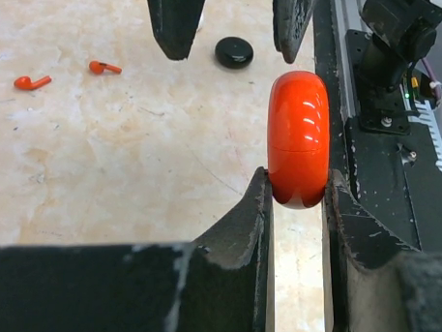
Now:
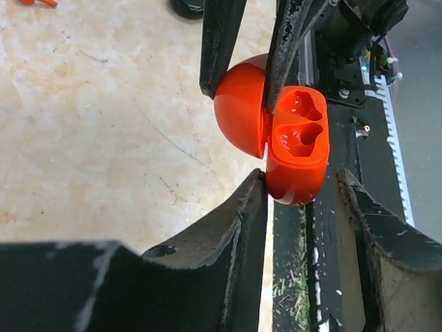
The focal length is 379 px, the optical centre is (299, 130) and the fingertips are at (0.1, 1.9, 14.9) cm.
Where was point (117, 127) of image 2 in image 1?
[174, 172]
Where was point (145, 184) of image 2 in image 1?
[200, 222]
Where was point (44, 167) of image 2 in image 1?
[114, 212]
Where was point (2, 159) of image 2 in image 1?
[79, 207]
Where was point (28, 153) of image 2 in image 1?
[100, 200]
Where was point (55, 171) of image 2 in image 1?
[122, 215]
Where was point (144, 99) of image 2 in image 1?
[197, 144]
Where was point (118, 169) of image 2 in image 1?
[176, 210]
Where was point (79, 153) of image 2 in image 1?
[142, 197]
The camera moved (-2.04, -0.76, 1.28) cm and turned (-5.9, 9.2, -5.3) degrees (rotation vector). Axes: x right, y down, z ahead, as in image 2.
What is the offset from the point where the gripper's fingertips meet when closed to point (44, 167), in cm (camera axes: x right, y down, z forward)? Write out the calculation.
Match in image 1: (114, 212)
Lens distortion: small
With the camera's turn undone = (114, 212) rotated by (5.9, -9.2, 5.3) degrees = (29, 156)
Parallax in x = 29 - 44 = -15 px
Pixels from centre = 29 - 299 = -270 px
Depth = (focal length · move right - pixels from centre · move ahead) / parallax = (379 · (-2.04) - (-270) · 1.28) / (-15) = (-773.16 - (-345.6)) / (-15) = -427.56 / (-15) = 28.5 cm
Right of the camera ≈ -19.4 cm
Down from the camera ≈ 2.9 cm
Offset = (right, down, depth) - fingertips = (-19.4, 2.9, 28.5) - (0.1, 1.9, 14.9) = (-19.5, 1.0, 13.6) cm
Would the fingertips close on that exact spot? no
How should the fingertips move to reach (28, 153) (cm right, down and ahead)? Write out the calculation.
Match in image 1: (100, 200)
Lens distortion: small, but the point shifts too little to triangulate reliably
Depth by eye ≈ 29.5 cm
Right of the camera ≈ -21.4 cm
Down from the camera ≈ 1.8 cm
Offset = (right, down, depth) - fingertips = (-21.4, 1.8, 29.5) - (0.1, 1.9, 14.9) = (-21.5, -0.1, 14.6) cm
Would the fingertips close on that exact spot? no
